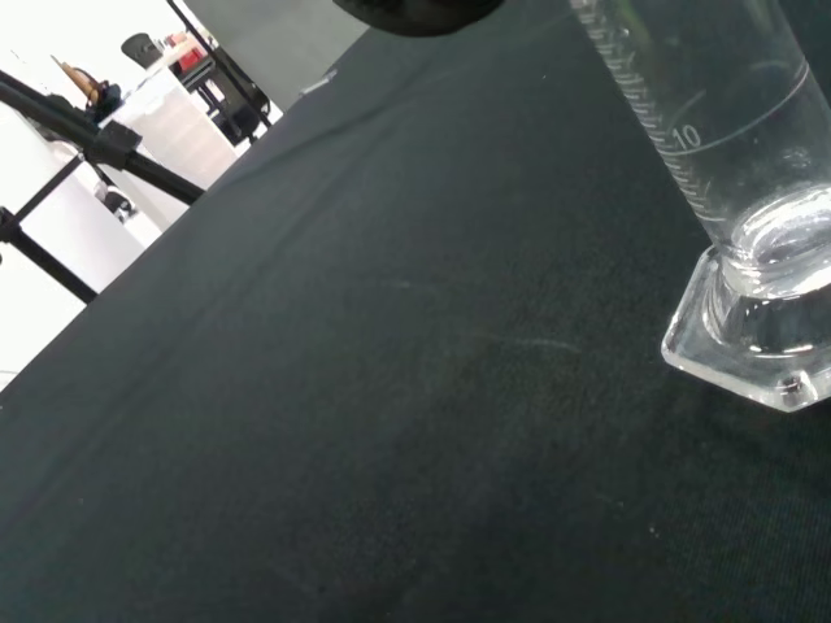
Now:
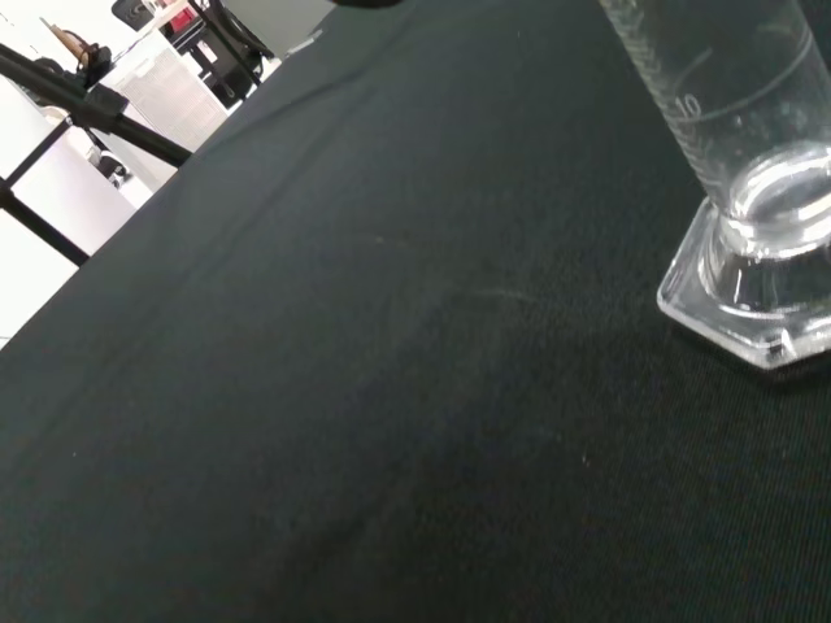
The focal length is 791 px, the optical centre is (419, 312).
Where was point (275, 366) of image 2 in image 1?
[297, 413]
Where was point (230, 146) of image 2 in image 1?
[244, 183]
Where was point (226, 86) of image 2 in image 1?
[234, 124]
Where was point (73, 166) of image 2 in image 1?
[81, 201]
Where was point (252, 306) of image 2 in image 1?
[270, 349]
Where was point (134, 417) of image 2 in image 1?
[145, 463]
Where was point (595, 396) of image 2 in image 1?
[658, 459]
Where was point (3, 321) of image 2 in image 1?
[4, 355]
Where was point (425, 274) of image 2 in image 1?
[457, 320]
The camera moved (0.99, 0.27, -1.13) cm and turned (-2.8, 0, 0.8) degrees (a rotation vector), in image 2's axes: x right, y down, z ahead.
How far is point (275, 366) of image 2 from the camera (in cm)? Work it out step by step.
Same point in image 1: (297, 413)
Lens distortion: small
Without the rotation = (297, 413) rotated by (2.8, 0, -0.8) degrees = (299, 376)
Shift in x = 299 - 275 = 24 px
Pixels from centre = 299 - 419 = -120 px
Depth = (focal length × move right - pixels from centre × move ahead) / shift = (791 × 0.99 - (-120) × (-1.13)) / 24 = (783.09 - 135.6) / 24 = 647.49 / 24 = 27.0 cm
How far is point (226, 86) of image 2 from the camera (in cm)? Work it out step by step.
Same point in image 1: (234, 124)
Lens distortion: small
Without the rotation = (234, 124) rotated by (2.8, 0, -0.8) degrees = (229, 85)
Shift in x = 229 - 226 = 3 px, too small to triangulate
Estimated depth ≈ 333.4 cm
